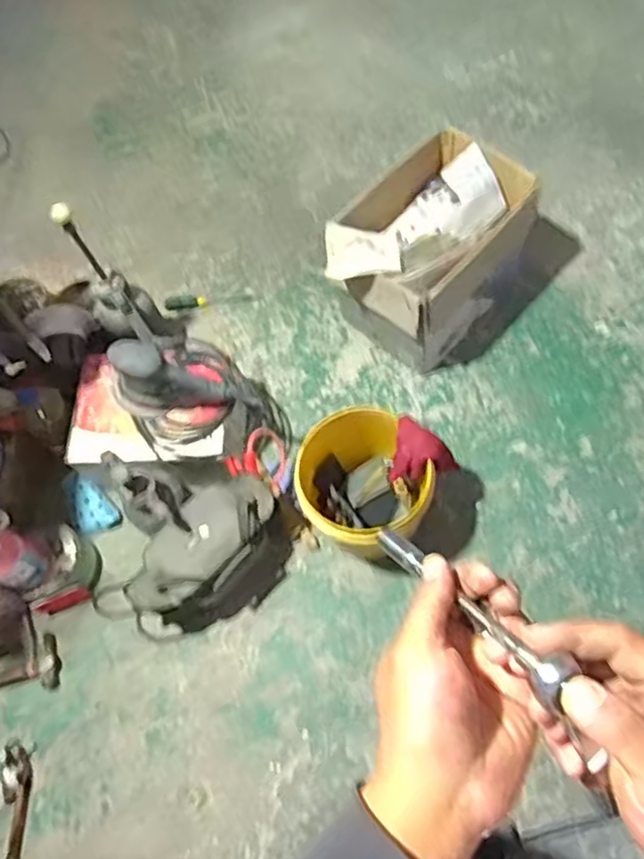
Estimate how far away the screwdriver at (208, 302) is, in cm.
174.4
